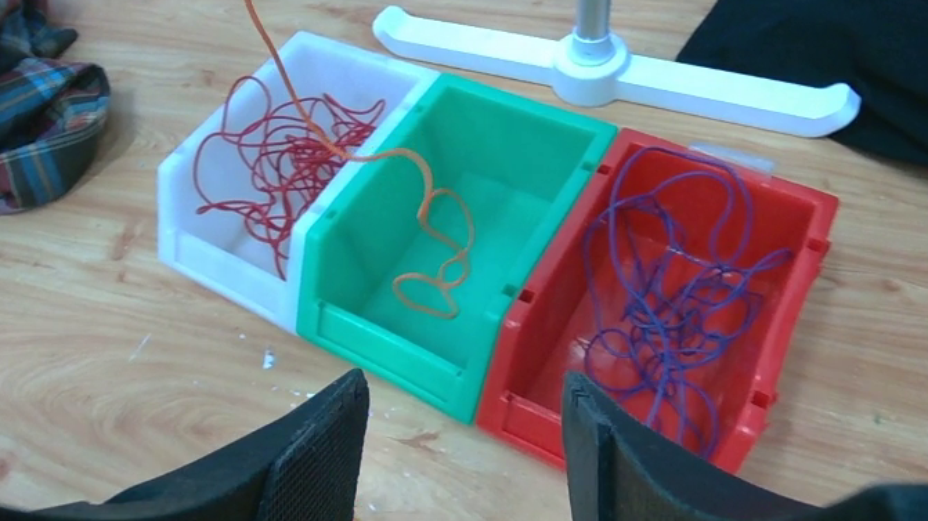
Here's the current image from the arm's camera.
Please estimate the fingertips' distance from the white stand at (587, 64). In centimetres, please. No need to be exact. 36 cm
